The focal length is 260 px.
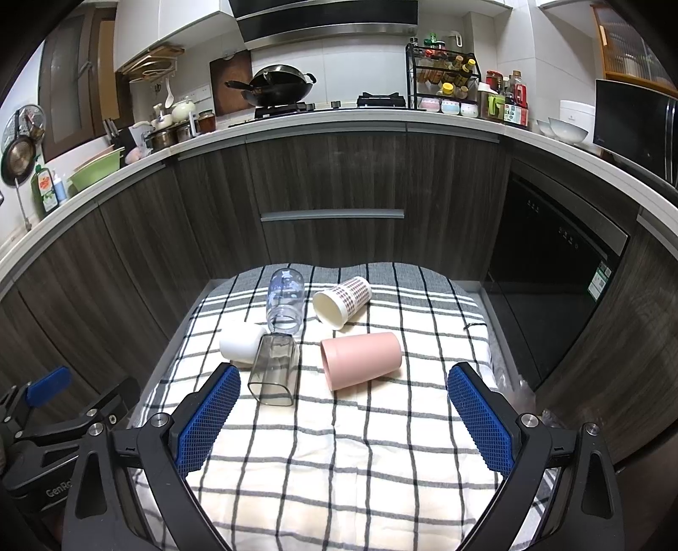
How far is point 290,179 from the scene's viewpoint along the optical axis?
36.37 inches

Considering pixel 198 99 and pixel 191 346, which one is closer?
pixel 191 346

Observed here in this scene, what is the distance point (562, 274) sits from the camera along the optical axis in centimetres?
51.3

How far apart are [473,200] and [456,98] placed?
1.720 ft

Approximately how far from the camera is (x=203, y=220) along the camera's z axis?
105.6 centimetres

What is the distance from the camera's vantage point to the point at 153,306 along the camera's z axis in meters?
0.85

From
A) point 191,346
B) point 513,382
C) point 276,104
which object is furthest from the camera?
point 276,104

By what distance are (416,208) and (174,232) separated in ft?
3.39

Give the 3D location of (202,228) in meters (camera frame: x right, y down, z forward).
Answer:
(-0.665, -0.293, 1.086)

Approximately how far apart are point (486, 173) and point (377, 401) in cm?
90.0

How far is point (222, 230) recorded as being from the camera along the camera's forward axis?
1.09 meters

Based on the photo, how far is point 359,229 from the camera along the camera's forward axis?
3.383 feet

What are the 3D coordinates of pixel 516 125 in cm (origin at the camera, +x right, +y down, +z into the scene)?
(66.2, -62.6, 67.5)

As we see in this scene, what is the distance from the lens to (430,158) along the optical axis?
2.667ft

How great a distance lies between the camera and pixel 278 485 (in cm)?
25.0

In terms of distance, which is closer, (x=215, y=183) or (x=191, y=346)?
(x=191, y=346)

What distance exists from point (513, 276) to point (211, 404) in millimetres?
1004

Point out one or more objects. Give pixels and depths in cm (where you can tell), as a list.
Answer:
- white cup (240, 343): 36.9 cm
- smoky grey square cup (274, 368): 33.1 cm
- clear printed glass (286, 301)
- checked cloth (339, 445): 29.3 cm
- pink cup (360, 360): 33.5 cm
- patterned paper cup (341, 301): 42.4 cm
